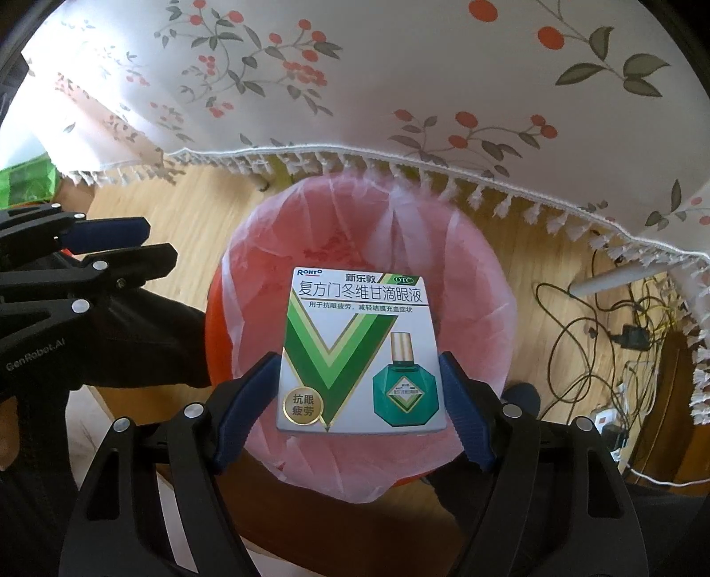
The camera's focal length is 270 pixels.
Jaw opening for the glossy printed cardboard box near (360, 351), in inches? 2.6 in.
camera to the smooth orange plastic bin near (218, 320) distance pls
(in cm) 26.0 cm.
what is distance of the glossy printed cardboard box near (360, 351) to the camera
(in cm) 11.1 cm.
